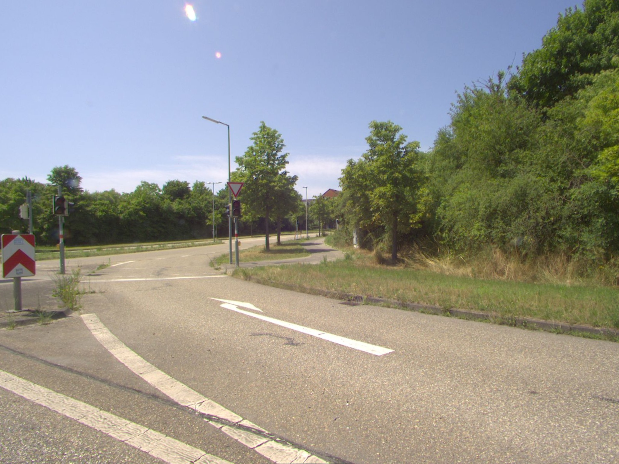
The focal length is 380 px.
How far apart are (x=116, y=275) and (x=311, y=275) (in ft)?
26.2

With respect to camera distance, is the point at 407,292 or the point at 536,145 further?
the point at 536,145

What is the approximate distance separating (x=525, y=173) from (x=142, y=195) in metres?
63.3

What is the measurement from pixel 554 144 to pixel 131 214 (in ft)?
197

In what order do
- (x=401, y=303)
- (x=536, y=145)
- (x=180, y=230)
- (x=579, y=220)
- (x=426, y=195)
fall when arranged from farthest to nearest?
1. (x=180, y=230)
2. (x=426, y=195)
3. (x=536, y=145)
4. (x=579, y=220)
5. (x=401, y=303)

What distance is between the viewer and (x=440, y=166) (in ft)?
71.2

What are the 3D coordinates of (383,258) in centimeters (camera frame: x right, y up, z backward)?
(362, -125, -1858)

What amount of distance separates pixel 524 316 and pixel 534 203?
7.75m

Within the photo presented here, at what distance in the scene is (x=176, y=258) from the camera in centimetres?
2588

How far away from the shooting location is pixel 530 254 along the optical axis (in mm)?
12722

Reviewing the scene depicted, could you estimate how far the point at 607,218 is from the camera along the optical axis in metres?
11.4

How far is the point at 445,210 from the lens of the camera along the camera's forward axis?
1569 cm

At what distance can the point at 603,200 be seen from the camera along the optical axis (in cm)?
1145

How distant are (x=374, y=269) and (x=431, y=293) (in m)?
6.52

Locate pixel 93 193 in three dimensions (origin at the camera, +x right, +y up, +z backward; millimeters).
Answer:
(-33746, 5802, -59325)

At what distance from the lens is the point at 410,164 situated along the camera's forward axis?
1803 centimetres

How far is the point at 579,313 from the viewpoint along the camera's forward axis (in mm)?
6570

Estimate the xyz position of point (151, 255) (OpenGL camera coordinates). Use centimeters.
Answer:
(-1201, -172, -2877)

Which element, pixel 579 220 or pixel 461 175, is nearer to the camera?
pixel 579 220

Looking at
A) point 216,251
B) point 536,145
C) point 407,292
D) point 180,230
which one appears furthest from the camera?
point 180,230

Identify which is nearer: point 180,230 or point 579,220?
point 579,220

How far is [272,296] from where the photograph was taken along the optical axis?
966cm

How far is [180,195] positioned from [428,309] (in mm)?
76595
